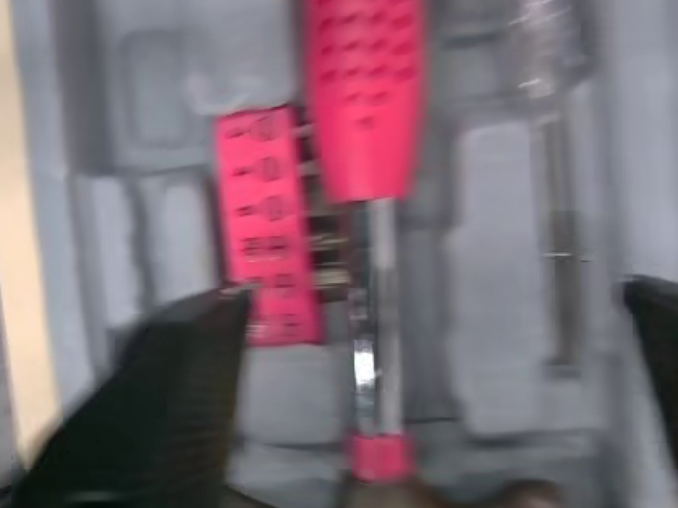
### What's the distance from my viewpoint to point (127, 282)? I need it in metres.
Approximately 0.136 metres

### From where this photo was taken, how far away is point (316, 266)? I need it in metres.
Approximately 0.129 metres

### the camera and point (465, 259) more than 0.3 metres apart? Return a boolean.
False

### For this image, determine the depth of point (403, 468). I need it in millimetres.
Approximately 124 millimetres

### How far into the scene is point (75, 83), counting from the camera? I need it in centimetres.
Approximately 13.0 centimetres

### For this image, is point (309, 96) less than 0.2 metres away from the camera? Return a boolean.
True

